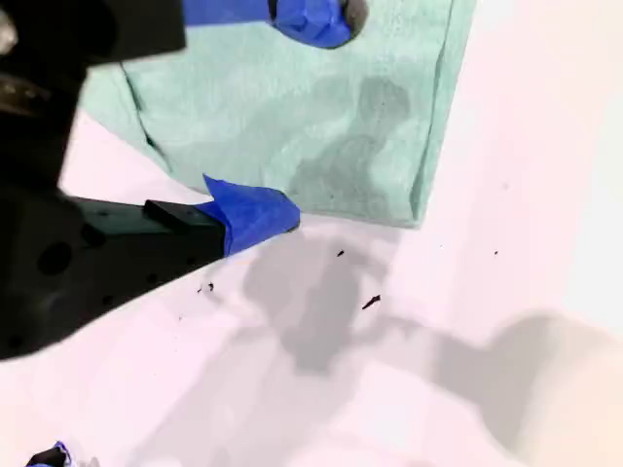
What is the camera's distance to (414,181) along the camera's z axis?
116 mm

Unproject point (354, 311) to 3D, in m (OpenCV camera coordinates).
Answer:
(0.007, 0.030, 0.129)

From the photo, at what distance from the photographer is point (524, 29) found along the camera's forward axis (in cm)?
9.8

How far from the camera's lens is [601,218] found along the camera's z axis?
9.2cm

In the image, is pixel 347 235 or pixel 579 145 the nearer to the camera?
pixel 579 145

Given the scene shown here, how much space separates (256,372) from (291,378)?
0.02 meters

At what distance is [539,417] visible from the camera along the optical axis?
0.10 m

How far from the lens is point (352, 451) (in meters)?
0.13

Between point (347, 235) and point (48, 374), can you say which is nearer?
point (347, 235)

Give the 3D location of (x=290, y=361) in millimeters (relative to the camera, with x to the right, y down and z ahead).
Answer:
(-15, 52, 146)

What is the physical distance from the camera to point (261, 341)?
153 millimetres

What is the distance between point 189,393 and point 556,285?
0.482 ft

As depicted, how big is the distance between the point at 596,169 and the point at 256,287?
11.2 centimetres

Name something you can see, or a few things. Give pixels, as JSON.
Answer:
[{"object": "tshirt", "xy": [388, 127]}]

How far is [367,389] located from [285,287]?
0.04m

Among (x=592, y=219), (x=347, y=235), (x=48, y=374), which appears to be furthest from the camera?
(x=48, y=374)

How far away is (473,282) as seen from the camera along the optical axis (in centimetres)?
10.8

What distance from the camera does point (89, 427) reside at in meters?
0.20
